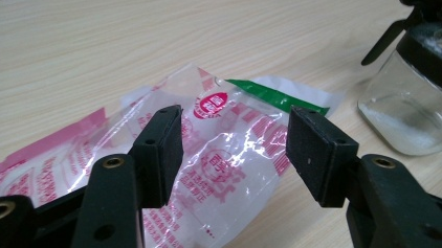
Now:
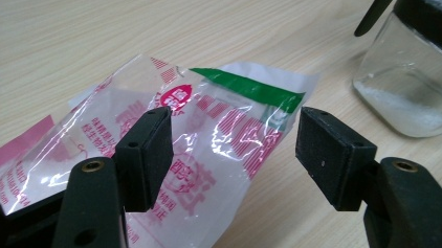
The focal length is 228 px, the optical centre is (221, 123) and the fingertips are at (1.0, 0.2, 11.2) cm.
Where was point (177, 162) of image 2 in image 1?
[215, 156]
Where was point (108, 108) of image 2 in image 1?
[160, 106]
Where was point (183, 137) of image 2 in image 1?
[222, 136]
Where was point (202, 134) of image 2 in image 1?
[238, 135]
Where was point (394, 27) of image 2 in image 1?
[396, 62]
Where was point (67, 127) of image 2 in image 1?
[127, 117]
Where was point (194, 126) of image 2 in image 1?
[230, 127]
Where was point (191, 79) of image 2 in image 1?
[226, 88]
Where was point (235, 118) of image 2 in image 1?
[267, 124]
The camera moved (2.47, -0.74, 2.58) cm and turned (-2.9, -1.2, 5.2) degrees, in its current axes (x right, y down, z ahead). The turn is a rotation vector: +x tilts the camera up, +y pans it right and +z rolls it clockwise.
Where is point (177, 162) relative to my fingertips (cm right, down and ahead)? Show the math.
Same point in image 1: (215, 156)
Lens distortion: small
Without the rotation = (215, 156) rotated by (2.9, 1.2, -5.2) degrees = (222, 144)
Shift in x = 222 - 177 = 45 px
Pixels from centre = 222 - 221 = 1 px
Depth = (focal length * move right - pixels from centre * move ahead) / shift = (228 * 2.47 - 1 * 2.58) / 45 = (563.16 - 2.58) / 45 = 560.58 / 45 = 12.5 cm
Right of the camera = (x - centre x) * depth / focal length = (177 - 221) * 12.5 / 228 = -2.4 cm
Down from the camera = (y - centre y) * depth / focal length = (162 - 123) * 12.5 / 228 = 2.1 cm
Offset = (right, down, depth) - fingertips = (-2.4, 2.1, 12.5) - (1.0, 0.2, 11.2) = (-3.4, 1.9, 1.3) cm
Is that point where the fingertips would close? no
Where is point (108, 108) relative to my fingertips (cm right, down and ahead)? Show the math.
Same point in image 1: (160, 106)
Lens distortion: small
Without the rotation = (160, 106) rotated by (2.9, 1.2, -5.2) degrees = (163, 100)
Shift in x = 163 - 108 = 55 px
Pixels from centre = 163 - 221 = -58 px
Depth = (focal length * move right - pixels from centre * move ahead) / shift = (228 * 2.47 - (-58) * 2.58) / 55 = (563.16 - (-149.64)) / 55 = 712.8 / 55 = 13.0 cm
Right of the camera = (x - centre x) * depth / focal length = (108 - 221) * 13.0 / 228 = -6.4 cm
Down from the camera = (y - centre y) * depth / focal length = (108 - 123) * 13.0 / 228 = -0.9 cm
Offset = (right, down, depth) - fingertips = (-6.4, -0.9, 13.0) - (1.0, 0.2, 11.2) = (-7.4, -1.1, 1.8) cm
Is that point where the fingertips would close? no
